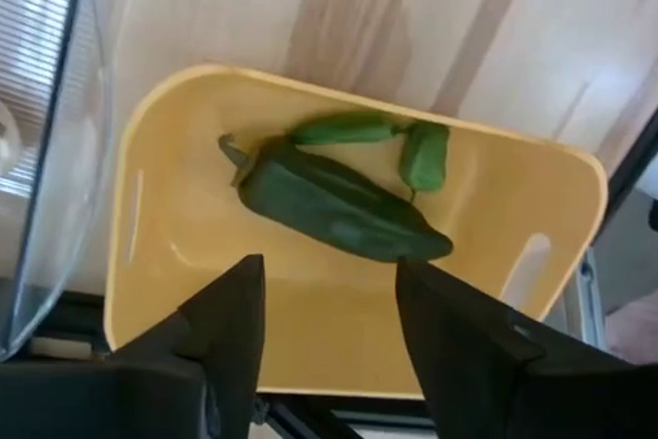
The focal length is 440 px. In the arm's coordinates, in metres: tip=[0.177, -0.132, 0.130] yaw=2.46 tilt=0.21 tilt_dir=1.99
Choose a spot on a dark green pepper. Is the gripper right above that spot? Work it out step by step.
Dark green pepper: pixel (301, 188)
Going straight down, the gripper lands at: (268, 140)
Offset right in the picture ~ 0.013 m
Offset up in the picture ~ -0.021 m
Picture right, in the arm's axes = (cos(yaw), sin(yaw)) = (cos(2.46), sin(2.46)) = (-0.777, 0.630)
Picture up, in the arm's axes = (-sin(yaw), cos(yaw)) = (-0.630, -0.777)
Move = offset right * picture right + offset up * picture up = 0.013 * (-0.777, 0.630) + (-0.021) * (-0.630, -0.777) = (0.003, 0.025) m
Target = tip + move = (0.177, -0.132) + (0.003, 0.025) = (0.180, -0.107) m
Distance to move = sqrt(0.003**2 + 0.025**2) = 0.025 m
Lined up (within 0.02 m)? 0.025 >= 0.02, so no
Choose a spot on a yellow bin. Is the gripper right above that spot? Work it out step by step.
Yellow bin: pixel (516, 208)
Going straight down, the gripper lands at: (268, 140)
Offset right in the picture ~ 0.129 m
Offset up in the picture ~ -0.040 m
Picture right, in the arm's axes = (cos(yaw), sin(yaw)) = (cos(2.46), sin(2.46)) = (-0.777, 0.630)
Picture up, in the arm's axes = (-sin(yaw), cos(yaw)) = (-0.630, -0.777)
Move = offset right * picture right + offset up * picture up = 0.129 * (-0.777, 0.630) + (-0.040) * (-0.630, -0.777) = (-0.075, 0.112) m
Target = tip + move = (0.177, -0.132) + (-0.075, 0.112) = (0.102, -0.020) m
Distance to move = sqrt((-0.075)**2 + 0.112**2) = 0.135 m
Lined up (within 0.02 m)? 0.135 >= 0.02, so no
